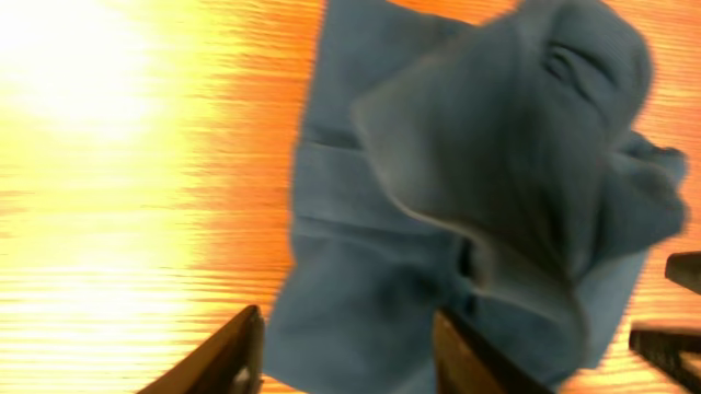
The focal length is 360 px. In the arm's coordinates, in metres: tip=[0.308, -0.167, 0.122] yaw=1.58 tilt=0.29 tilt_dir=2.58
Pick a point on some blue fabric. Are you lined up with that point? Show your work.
Blue fabric: pixel (497, 118)
Where the gripper would land: (316, 206)
Error right in the picture: about 0.116 m
Error up in the picture: about 0.055 m
Picture right, in the arm's axes = (cos(yaw), sin(yaw)) = (cos(1.58), sin(1.58)) = (-0.009, 1.000)
Picture up, in the arm's axes = (-sin(yaw), cos(yaw)) = (-1.000, -0.009)
Move = error right * picture right + error up * picture up = 0.116 * (-0.009, 1.000) + 0.055 * (-1.000, -0.009) = (-0.056, 0.116) m
New position = tip + move = (0.308, -0.167) + (-0.056, 0.116) = (0.252, -0.051) m
Distance to move = sqrt((-0.056)^2 + 0.116^2) = 0.129 m
Lined up (within 0.02 m)? 0.129 >= 0.02, so no
